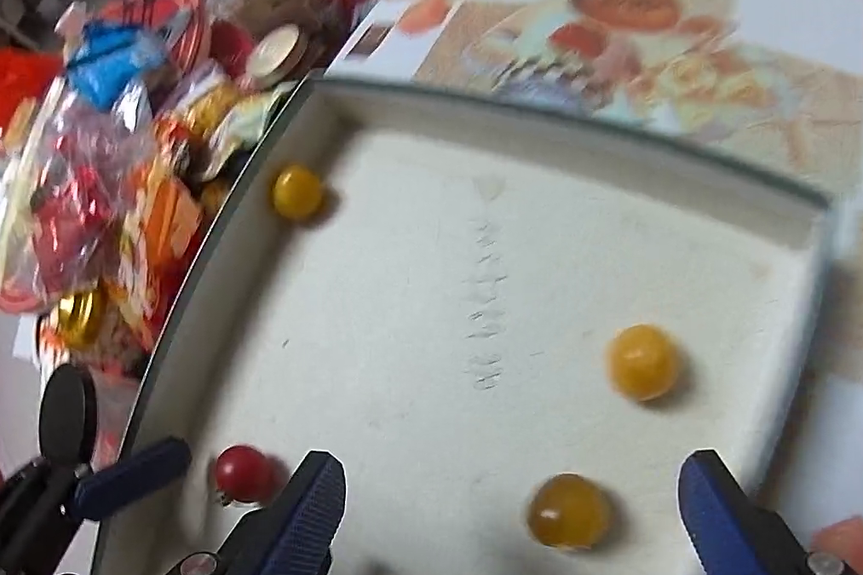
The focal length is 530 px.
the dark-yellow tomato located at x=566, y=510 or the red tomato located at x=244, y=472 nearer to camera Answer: the dark-yellow tomato
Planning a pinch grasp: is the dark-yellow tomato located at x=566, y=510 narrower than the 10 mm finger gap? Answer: no
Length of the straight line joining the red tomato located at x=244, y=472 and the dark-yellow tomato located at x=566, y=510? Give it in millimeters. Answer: roughly 118 mm
